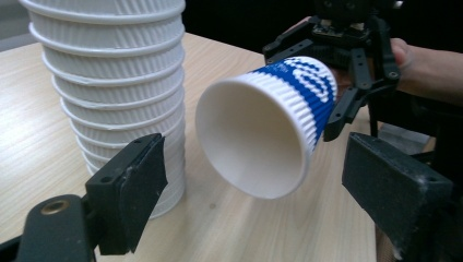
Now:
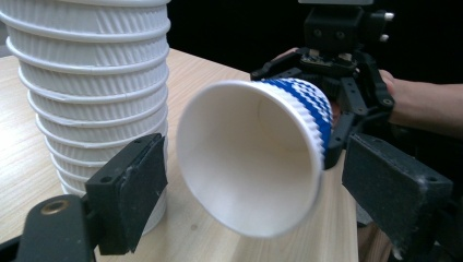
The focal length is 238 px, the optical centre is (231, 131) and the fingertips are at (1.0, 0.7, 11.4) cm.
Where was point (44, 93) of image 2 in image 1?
[67, 77]
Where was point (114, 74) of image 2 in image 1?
[133, 56]
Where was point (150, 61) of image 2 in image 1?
[166, 42]
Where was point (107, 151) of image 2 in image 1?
[129, 132]
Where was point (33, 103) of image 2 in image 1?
[57, 87]
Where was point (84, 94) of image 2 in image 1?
[105, 77]
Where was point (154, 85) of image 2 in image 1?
[171, 66]
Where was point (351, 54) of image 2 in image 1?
[363, 22]
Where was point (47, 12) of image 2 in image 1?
out of view
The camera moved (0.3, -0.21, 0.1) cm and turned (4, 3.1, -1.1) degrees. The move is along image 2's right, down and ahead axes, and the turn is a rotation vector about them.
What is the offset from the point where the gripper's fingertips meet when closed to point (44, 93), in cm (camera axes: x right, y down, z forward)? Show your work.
Same point in image 1: (67, 77)
Lens distortion: small
With the camera's turn undone = (67, 77) rotated by (-4, -3.1, 1.1) degrees = (51, 89)
Parallax in x = 51 - 44 = 7 px, too small to triangulate
Estimated depth ≈ 11.6 cm
Right of the camera ≈ -9.3 cm
Down from the camera ≈ -1.9 cm
From the fingertips = (right, down, depth) - fingertips = (-9.3, -1.9, 11.6) - (1.0, 0.7, 11.4) = (-10.3, -2.6, 0.2) cm
If I closed now, would that point be between the fingertips? no
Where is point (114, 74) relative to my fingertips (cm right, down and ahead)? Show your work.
Same point in image 1: (133, 56)
Lens distortion: small
With the camera's turn undone = (133, 56) rotated by (-4, -3.1, 1.1) degrees = (121, 70)
Parallax in x = 121 - 114 = 7 px, too small to triangulate
Estimated depth ≈ 11.6 cm
Right of the camera = (x - centre x) · depth / focal length = (114 - 231) · 11.6 / 238 = -5.7 cm
Down from the camera = (y - centre y) · depth / focal length = (74 - 131) · 11.6 / 238 = -2.8 cm
From the fingertips = (right, down, depth) - fingertips = (-5.7, -2.8, 11.6) - (1.0, 0.7, 11.4) = (-6.7, -3.5, 0.2) cm
If I closed now, would that point be between the fingertips? no
